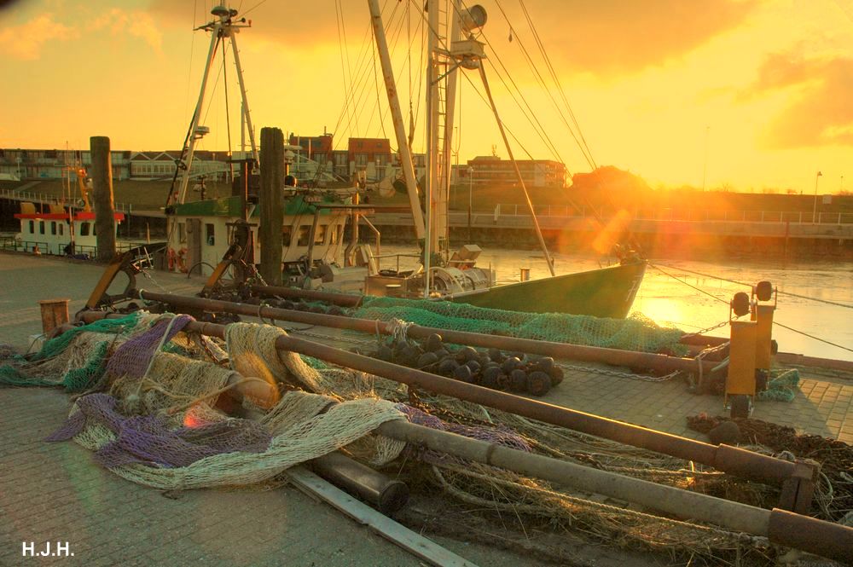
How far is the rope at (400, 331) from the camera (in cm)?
750.8
